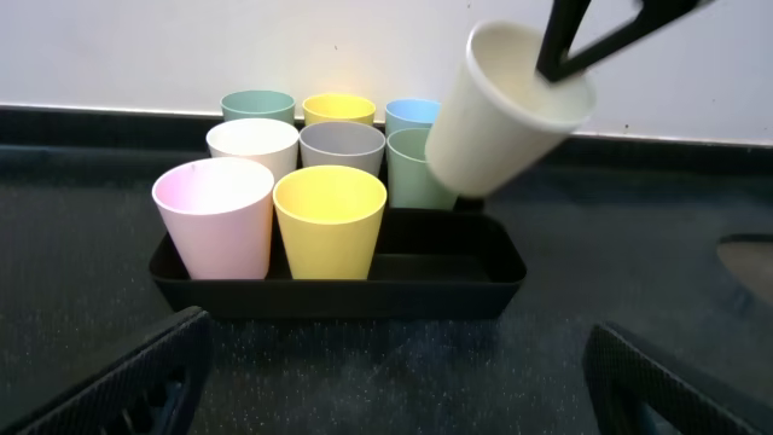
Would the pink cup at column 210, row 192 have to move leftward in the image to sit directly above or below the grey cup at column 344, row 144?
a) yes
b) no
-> b
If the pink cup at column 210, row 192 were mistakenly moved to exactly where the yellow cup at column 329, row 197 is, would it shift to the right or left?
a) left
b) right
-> b
